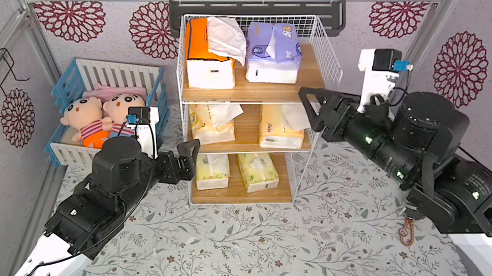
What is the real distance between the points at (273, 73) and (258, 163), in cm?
37.3
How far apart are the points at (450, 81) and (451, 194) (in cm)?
75.1
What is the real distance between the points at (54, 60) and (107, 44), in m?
0.196
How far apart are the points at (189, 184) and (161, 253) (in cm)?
21.9
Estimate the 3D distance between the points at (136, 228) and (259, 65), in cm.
57.0
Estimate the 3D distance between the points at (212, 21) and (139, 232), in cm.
58.8
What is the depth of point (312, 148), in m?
0.789
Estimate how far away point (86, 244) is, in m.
0.458
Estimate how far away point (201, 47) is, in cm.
66.0
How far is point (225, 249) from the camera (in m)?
0.899
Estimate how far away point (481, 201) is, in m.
0.384
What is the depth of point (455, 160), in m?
0.432
